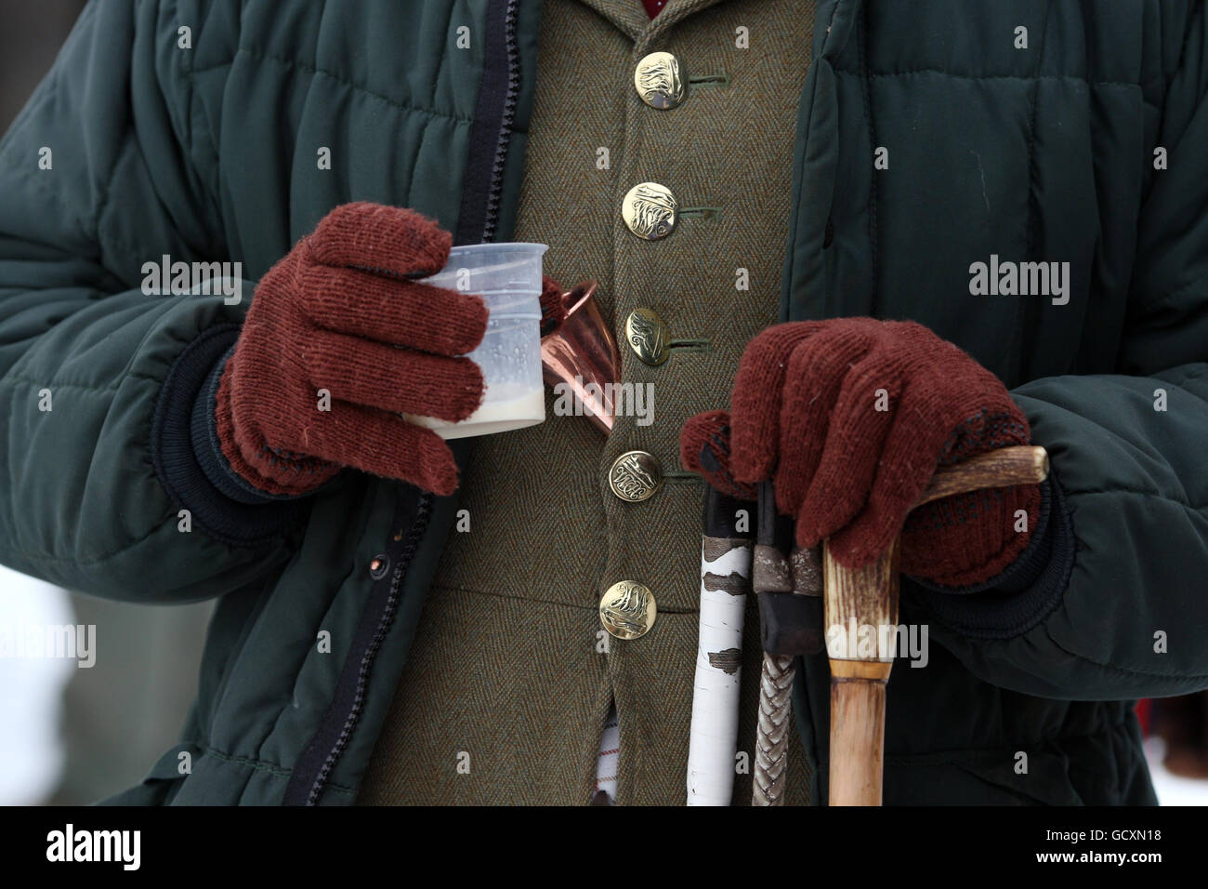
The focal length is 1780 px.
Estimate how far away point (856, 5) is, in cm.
72.6
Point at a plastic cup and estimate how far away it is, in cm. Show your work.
Location: (500, 338)
Edge pixels: (498, 430), (500, 245)
Size in pixels = sqrt((500 - 498)**2 + (430 - 245)**2) = 185 px
Real size ~ 7.0 cm
Distance from the camera = focal length * real size / size in pixels = 1780 * 7.0 / 185 = 67.4 cm
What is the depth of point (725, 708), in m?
0.719
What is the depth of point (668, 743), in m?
0.738
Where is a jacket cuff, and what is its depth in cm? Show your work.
Location: (204, 455)
Edge pixels: (180, 356), (242, 544)
Size in pixels = sqrt((242 - 180)**2 + (544 - 356)**2) = 198 px
Real size ~ 8.2 cm
Distance from the camera = focal length * real size / size in pixels = 1780 * 8.2 / 198 = 73.7 cm
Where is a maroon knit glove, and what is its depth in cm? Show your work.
Location: (871, 444)
Edge pixels: (736, 386), (1038, 514)
Size in pixels = sqrt((1038 - 736)**2 + (514 - 386)**2) = 328 px
Real size ~ 11.8 cm
Distance from the camera = focal length * real size / size in pixels = 1780 * 11.8 / 328 = 64.0 cm
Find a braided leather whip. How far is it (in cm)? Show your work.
Location: (773, 728)
Edge pixels: (768, 804), (778, 655)
Size in pixels = sqrt((778 - 768)**2 + (804 - 655)**2) = 149 px
Real size ~ 5.9 cm
Distance from the camera = focal length * real size / size in pixels = 1780 * 5.9 / 149 = 70.5 cm
